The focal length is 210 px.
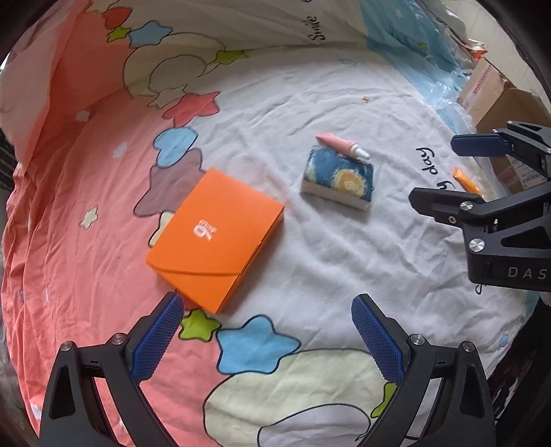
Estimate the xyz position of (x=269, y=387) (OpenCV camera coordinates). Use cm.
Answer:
(0.2, 12.9, 14.7)

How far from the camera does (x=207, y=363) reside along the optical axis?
152mm

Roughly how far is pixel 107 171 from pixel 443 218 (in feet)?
1.122

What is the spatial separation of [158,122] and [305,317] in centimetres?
29.4

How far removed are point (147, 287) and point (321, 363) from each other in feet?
0.560

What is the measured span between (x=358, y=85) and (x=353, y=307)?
31.5 centimetres

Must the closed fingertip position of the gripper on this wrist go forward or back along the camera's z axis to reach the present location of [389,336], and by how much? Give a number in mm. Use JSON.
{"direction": "back", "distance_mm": 59}

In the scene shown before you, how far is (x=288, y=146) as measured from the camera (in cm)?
20.9

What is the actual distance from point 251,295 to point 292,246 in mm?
53

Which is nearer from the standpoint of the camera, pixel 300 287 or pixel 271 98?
pixel 300 287

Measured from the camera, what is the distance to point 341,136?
0.695 ft

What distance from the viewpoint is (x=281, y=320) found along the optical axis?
161 mm

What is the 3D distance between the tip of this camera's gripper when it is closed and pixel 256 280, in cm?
4.2

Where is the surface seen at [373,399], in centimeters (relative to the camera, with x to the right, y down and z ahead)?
(9.9, 15.4, 13.6)

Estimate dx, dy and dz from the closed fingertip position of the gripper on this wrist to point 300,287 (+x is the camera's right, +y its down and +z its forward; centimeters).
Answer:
(2.7, 0.8, 3.7)

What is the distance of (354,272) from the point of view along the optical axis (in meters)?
0.168

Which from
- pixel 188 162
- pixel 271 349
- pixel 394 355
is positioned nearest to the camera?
pixel 394 355

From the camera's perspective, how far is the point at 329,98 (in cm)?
23.1

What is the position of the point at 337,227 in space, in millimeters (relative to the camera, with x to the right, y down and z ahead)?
(62, -7, 181)

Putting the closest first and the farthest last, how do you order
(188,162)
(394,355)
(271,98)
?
(394,355) → (188,162) → (271,98)

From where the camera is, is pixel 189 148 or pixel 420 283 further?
pixel 189 148

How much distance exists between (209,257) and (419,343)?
0.477ft

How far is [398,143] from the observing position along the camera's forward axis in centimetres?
20.8

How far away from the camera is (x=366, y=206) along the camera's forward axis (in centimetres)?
17.4

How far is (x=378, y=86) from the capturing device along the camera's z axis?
0.798 ft

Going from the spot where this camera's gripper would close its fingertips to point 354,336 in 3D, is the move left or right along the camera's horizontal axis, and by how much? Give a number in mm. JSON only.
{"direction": "right", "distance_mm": 73}

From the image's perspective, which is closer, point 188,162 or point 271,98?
point 188,162
